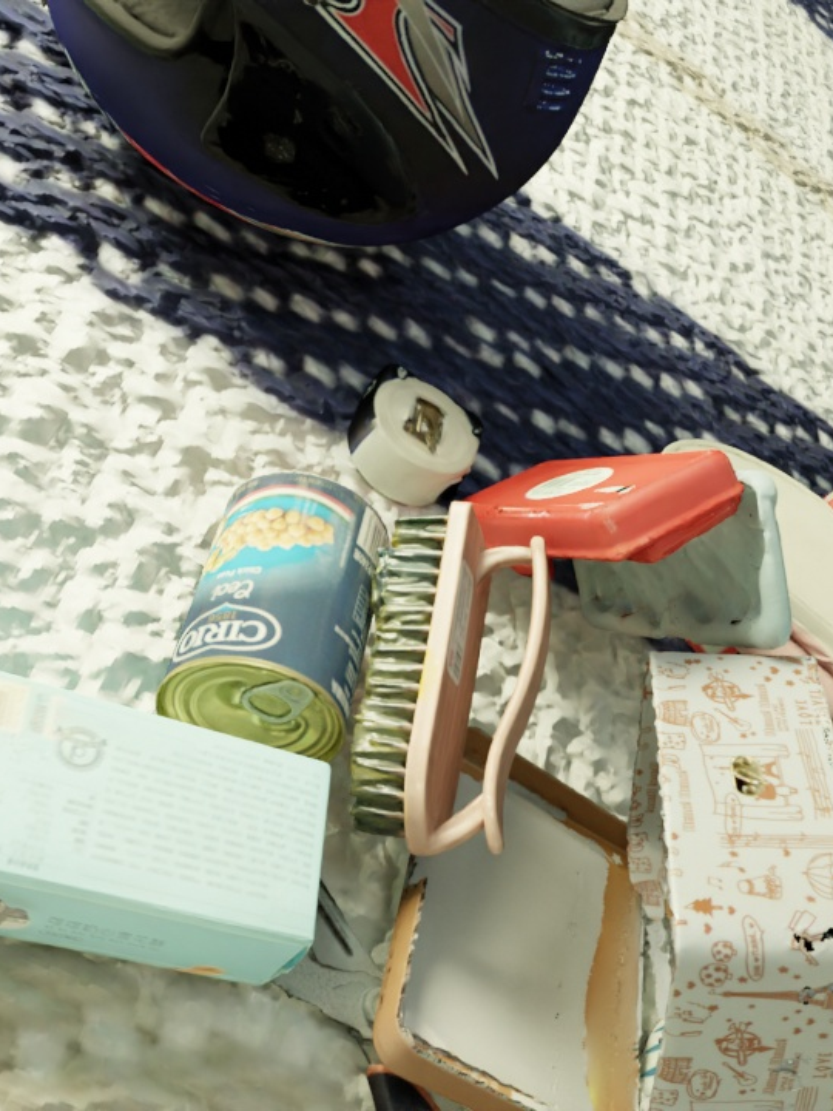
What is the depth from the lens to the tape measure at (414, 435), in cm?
74.4
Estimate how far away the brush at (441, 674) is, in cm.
59.0
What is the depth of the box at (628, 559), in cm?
68.4
